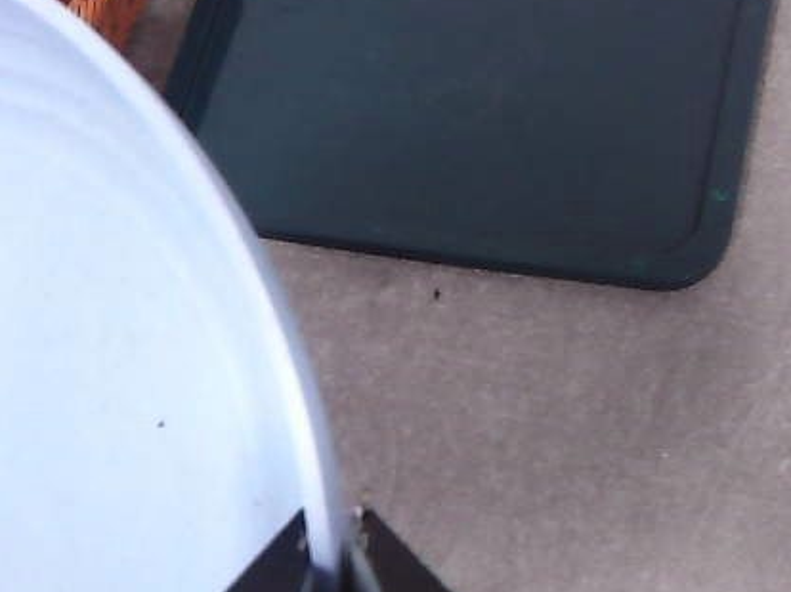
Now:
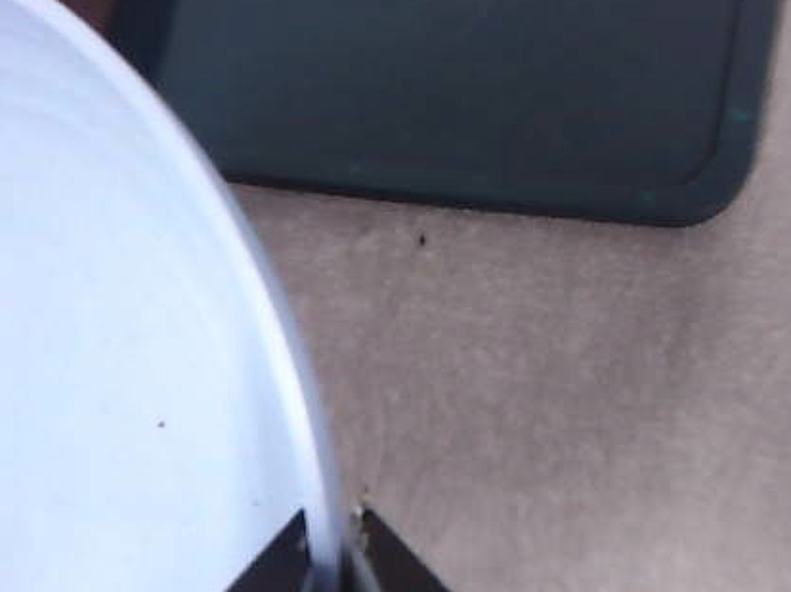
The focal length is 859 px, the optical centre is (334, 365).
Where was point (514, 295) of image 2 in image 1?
[518, 344]
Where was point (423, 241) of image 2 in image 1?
[437, 295]
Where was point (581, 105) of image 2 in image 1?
[581, 183]
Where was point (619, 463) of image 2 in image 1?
[610, 496]
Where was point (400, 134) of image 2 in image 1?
[420, 201]
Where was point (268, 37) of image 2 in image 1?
[306, 114]
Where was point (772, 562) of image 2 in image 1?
[746, 589]
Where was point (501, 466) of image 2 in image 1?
[502, 497]
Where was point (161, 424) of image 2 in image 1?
moved
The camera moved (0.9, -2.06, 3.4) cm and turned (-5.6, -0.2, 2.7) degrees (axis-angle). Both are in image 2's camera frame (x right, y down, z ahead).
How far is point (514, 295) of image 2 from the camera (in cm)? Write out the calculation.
Match in image 1: (518, 344)
Lens distortion: small
Corrected for the turn = (518, 344) rotated by (5.6, 0.2, -2.7) degrees = (519, 251)
Parallax in y = 251 − 295 = -44 px
Pixels from centre = 251 − 365 = -114 px
Depth = (focal length × move down − pixels from centre × move ahead) ÷ parallax = (859 × (-2.06) − (-114) × 3.4) ÷ (-44) = (-1769.54 − (-387.6)) ÷ (-44) = -1381.94 ÷ (-44) = 31.4 cm
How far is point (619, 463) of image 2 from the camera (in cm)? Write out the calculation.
Match in image 1: (610, 496)
Lens distortion: small
Corrected for the turn = (610, 496) rotated by (5.6, 0.2, -2.7) degrees = (615, 398)
Parallax in y = 398 − 463 = -65 px
Pixels from centre = 398 − 365 = 33 px
Depth = (focal length × move down − pixels from centre × move ahead) ÷ parallax = (859 × (-2.06) − 33 × 3.4) ÷ (-65) = (-1769.54 − 112.2) ÷ (-65) = -1881.74 ÷ (-65) = 28.9 cm
